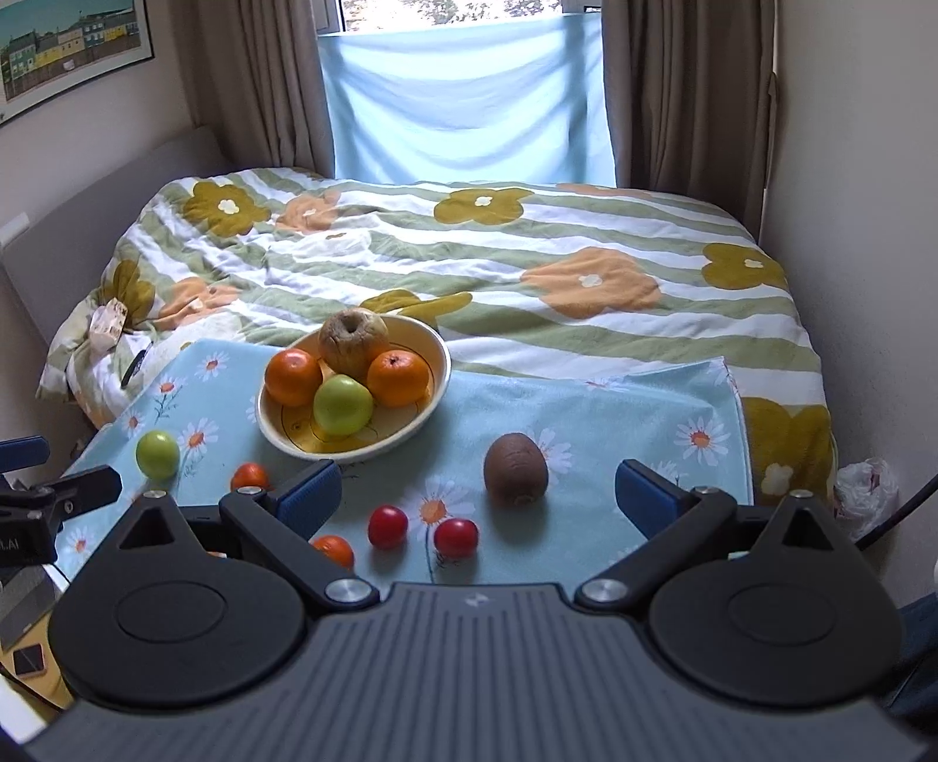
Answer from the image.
> In a coordinate system for this image where y increases upward, would the wrinkled apple at (x=353, y=337) get a higher y value than the kiwi?
Yes.
> Suppose the green apple at (x=343, y=405) got nudged directly away from the kiwi. Would it move to the left or right in the image?
Left.
> If my eyes are on the kiwi and I'm where the camera is, should I glance left or right to spot the green apple at (x=343, y=405)?
Left.
> Which of the kiwi or the wrinkled apple at (x=353, y=337) survives longer if the picture is cropped upward from its bottom?
The wrinkled apple.
